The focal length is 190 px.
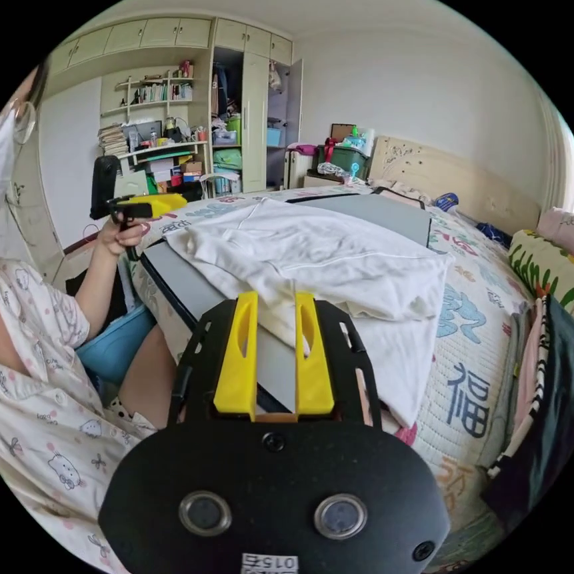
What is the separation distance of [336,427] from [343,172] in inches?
116.04

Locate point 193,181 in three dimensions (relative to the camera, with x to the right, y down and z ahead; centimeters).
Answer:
(-149.7, -174.3, 259.3)

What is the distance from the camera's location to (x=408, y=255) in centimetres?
43.0

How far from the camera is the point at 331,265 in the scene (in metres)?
0.362

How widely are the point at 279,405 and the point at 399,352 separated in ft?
0.577

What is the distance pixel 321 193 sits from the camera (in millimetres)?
1359

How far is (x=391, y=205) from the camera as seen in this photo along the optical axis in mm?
1280

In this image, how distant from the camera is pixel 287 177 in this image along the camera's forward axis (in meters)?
3.111

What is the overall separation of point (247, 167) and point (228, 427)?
386.0cm

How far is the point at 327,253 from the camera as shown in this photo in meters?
0.393

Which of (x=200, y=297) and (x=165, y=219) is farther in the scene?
(x=165, y=219)

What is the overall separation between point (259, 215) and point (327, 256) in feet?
1.103

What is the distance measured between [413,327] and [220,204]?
998 mm

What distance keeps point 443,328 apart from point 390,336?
176 mm

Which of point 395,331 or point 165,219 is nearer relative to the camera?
point 395,331

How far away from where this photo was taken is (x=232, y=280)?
0.320m

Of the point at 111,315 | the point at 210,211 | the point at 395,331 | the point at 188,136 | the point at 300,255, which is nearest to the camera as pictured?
the point at 395,331

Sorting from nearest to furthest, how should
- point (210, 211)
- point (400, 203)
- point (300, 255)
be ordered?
point (300, 255), point (210, 211), point (400, 203)

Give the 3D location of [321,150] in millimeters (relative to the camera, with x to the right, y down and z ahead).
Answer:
(579, -2233, 2623)

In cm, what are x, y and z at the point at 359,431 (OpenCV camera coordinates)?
(2.3, 4.3, 4.5)

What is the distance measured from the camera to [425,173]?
1993mm

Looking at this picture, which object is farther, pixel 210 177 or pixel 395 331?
pixel 210 177

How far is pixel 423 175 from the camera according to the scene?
202.4 cm
